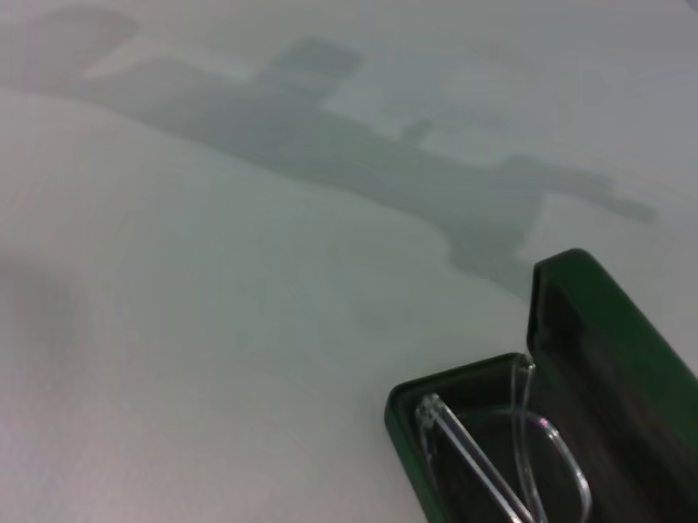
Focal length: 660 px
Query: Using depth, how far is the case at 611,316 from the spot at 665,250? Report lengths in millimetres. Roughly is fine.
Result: 158
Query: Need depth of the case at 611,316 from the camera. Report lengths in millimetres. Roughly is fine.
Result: 216
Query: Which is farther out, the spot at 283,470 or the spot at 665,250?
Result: spot at 665,250
